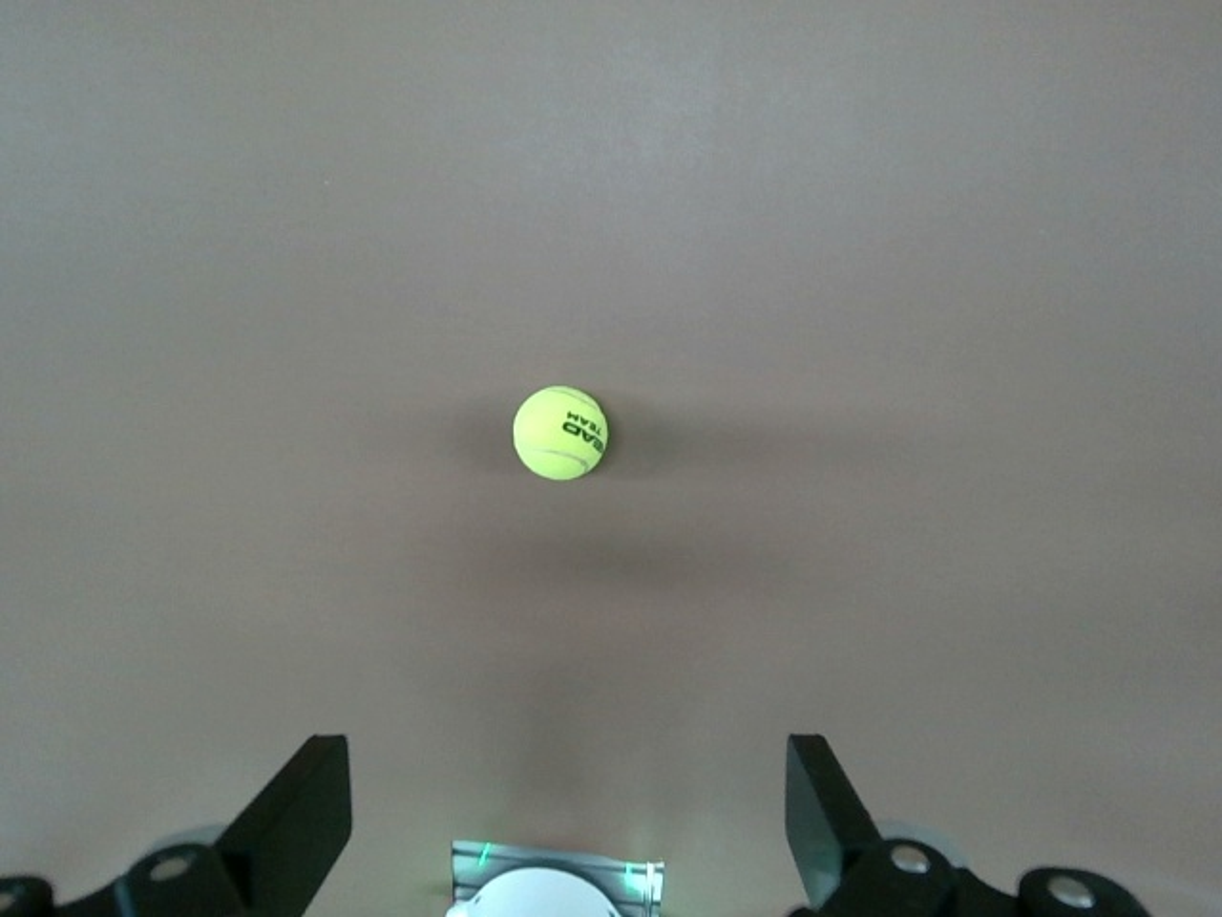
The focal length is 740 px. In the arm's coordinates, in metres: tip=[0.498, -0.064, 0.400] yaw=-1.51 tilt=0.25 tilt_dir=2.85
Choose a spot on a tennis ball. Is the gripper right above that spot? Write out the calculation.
Tennis ball: pixel (562, 421)
Spot straight below the gripper: (649, 381)
Gap right in the image: about -0.055 m
Gap up in the image: about -0.015 m
Image right, in the arm's axes = (cos(yaw), sin(yaw)) = (cos(-1.51), sin(-1.51)) = (0.061, -0.998)
Image up, in the arm's axes = (-sin(yaw), cos(yaw)) = (0.998, 0.061)
Move = gap right * image right + gap up * image up = -0.055 * (0.061, -0.998) + (-0.015) * (0.998, 0.061) = (-0.018, 0.054) m
Goal = tip + move = (0.498, -0.064) + (-0.018, 0.054) = (0.480, -0.010) m
Distance to move = sqrt((-0.018)^2 + 0.054^2) = 0.057 m
Lined up (within 0.02 m)? 0.057 >= 0.02, so no
